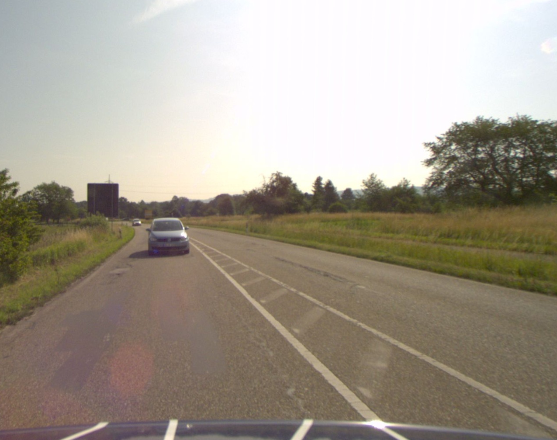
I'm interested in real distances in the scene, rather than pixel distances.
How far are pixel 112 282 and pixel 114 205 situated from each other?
2924 centimetres

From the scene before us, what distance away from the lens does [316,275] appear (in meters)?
11.0

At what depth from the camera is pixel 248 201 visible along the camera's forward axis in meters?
61.4

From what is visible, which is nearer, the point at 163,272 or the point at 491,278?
the point at 491,278

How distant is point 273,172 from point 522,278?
50201mm

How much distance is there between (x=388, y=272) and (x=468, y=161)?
5791 centimetres

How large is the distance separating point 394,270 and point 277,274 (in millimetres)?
3244

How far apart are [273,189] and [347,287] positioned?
170 feet

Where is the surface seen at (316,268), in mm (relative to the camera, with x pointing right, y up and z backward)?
(870, -1412, -12105)

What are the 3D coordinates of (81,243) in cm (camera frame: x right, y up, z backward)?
(-1006, -118, -1833)

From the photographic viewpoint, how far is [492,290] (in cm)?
937

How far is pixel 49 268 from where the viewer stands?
12725mm

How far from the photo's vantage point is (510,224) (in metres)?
22.2

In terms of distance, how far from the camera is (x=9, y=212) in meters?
11.1

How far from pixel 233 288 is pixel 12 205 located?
8.19 metres

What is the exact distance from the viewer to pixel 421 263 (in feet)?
45.0

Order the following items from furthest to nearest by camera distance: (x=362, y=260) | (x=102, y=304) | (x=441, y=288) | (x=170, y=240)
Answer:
1. (x=170, y=240)
2. (x=362, y=260)
3. (x=441, y=288)
4. (x=102, y=304)

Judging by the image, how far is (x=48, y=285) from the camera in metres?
8.78

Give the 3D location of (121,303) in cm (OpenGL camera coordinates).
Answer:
(-320, -170, -750)

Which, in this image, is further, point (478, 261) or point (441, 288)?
point (478, 261)

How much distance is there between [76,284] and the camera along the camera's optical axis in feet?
31.2

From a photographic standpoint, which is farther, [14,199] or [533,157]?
[533,157]

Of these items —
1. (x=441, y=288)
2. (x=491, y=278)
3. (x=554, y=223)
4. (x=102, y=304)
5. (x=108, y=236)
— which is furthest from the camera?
(x=108, y=236)
